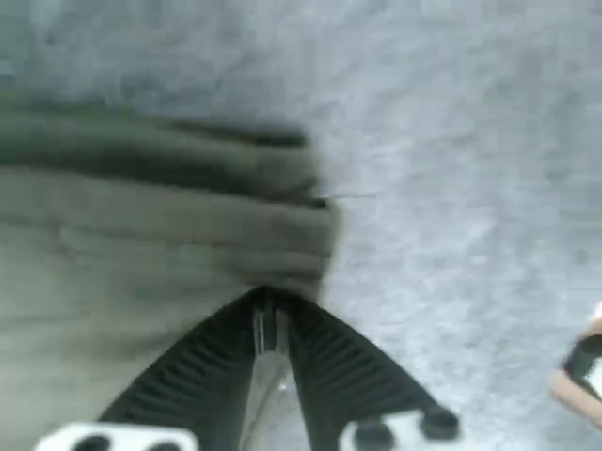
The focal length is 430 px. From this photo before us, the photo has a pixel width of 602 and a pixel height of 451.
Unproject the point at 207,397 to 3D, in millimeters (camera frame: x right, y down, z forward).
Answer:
(-18, 37, 89)

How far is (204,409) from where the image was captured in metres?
0.086

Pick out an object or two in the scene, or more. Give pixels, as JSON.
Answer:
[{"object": "olive shirt", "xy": [142, 255]}]

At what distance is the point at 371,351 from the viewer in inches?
3.97

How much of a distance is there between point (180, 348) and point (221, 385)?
16 millimetres

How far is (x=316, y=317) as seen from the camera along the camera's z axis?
116mm

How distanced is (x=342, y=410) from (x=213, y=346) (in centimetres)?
3.6

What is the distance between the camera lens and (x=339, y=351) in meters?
0.102

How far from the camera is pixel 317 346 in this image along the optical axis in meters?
0.105

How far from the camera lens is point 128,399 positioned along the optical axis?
8.7cm

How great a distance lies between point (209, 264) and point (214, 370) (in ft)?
0.131

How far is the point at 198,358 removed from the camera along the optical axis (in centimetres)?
10.0

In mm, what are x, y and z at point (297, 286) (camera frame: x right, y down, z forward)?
(1, 21, 138)

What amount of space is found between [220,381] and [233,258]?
4.4 cm

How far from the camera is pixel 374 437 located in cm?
7.3
